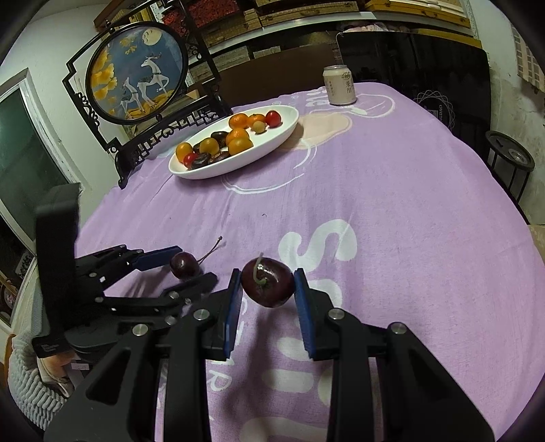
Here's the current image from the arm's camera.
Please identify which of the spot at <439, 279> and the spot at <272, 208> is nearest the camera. The spot at <439, 279>
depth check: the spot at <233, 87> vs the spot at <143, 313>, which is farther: The spot at <233, 87>
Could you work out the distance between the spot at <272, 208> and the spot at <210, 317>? 6.4 inches
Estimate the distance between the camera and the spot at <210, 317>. 3.0 inches
